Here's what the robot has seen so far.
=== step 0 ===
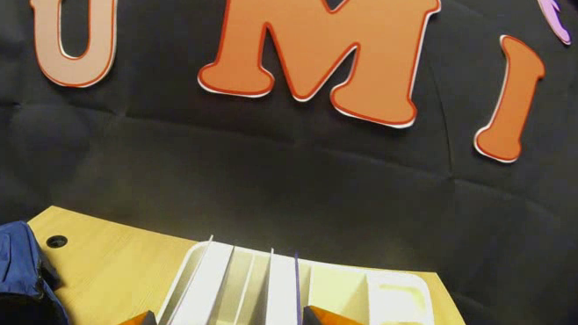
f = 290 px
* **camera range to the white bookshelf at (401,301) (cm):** 30.6
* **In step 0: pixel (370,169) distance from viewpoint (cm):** 49.7
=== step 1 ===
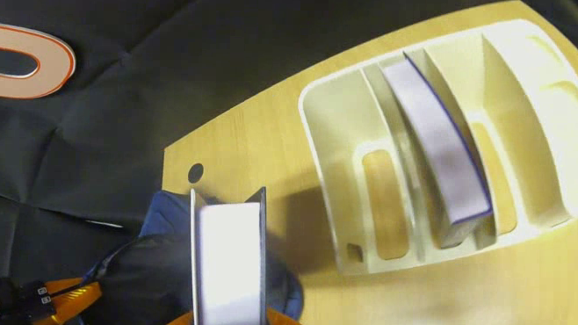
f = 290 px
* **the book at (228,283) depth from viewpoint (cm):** 10.9
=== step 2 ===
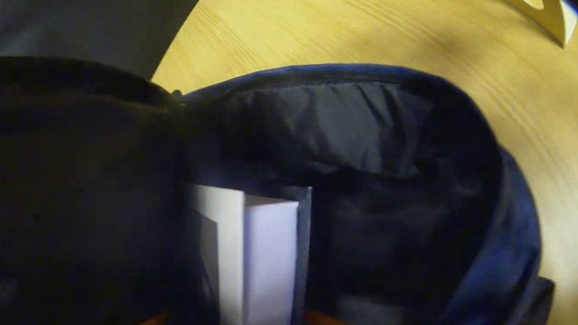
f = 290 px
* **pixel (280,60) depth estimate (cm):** 27.2
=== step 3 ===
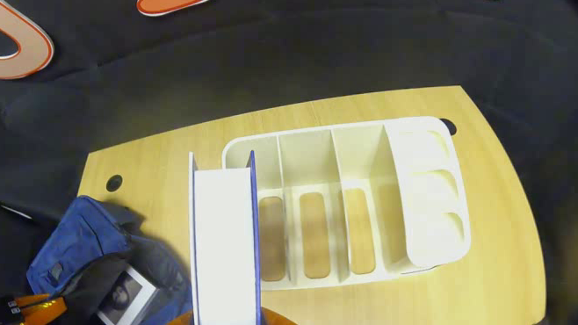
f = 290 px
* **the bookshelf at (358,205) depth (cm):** 51.8
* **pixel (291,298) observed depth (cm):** 44.0
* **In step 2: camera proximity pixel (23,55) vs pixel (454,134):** pixel (454,134)
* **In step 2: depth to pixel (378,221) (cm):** 15.4
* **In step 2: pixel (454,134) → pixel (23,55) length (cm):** 50.2
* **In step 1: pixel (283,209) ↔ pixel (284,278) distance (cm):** 14.2
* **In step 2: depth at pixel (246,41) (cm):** 30.7
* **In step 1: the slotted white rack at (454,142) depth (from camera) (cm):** 19.1
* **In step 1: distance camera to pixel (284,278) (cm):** 40.9
